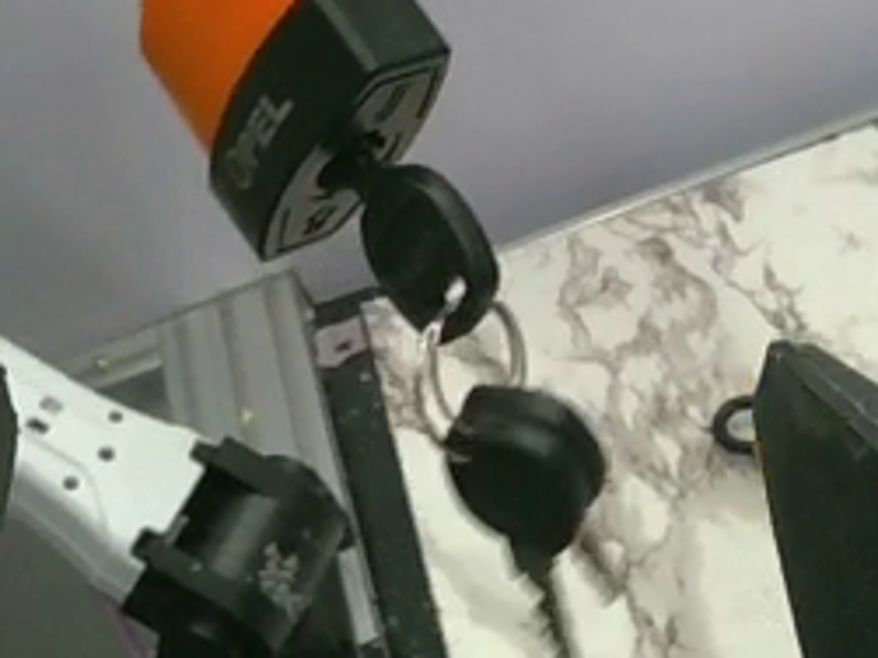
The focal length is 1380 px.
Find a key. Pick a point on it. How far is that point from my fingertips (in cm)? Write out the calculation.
Where the fingertips would meet: at (383, 378), depth ≈ 14.9 cm
Key: at (435, 260), depth ≈ 18.5 cm
Ahead = object depth - fingertip depth = 18.5 - 14.9 = 3.6 cm
Right of the fingertips ≈ 0.6 cm
Down from the fingertips ≈ -1.1 cm
Straight-line distance = √(ahead² + right² + down²) = √(3.6² + 0.6² + (-1.1)²) = 3.8 cm
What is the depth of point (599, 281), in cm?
80.4
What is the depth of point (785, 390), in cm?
13.9
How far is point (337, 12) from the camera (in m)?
0.18
